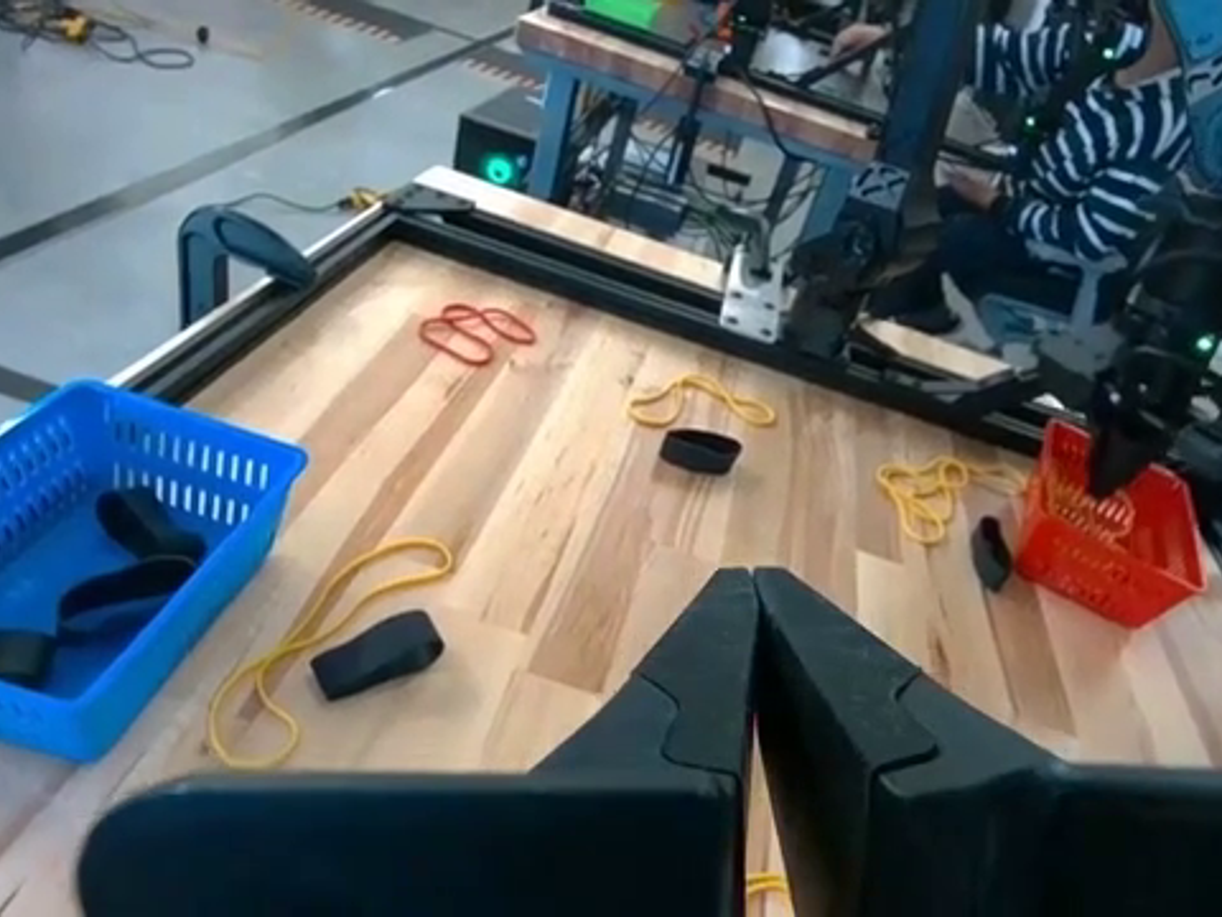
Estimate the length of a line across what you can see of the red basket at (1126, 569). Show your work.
True span: about 12.1 cm
Edge pixels: (1028, 493), (1203, 574)
Span in the image = sqrt((1203 - 1028)^2 + (574 - 493)^2) = 193 px
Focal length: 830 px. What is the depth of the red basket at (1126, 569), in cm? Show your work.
Depth = focal length * true span / span in the image = 830 * 12.1 / 193 = 52.0 cm
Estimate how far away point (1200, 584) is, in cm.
52.0
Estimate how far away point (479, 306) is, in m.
0.642
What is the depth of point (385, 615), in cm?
39.3
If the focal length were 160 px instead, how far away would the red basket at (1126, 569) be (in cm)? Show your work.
Depth = focal length * true span / span in the image = 160 * 12.1 / 193 = 10.0 cm
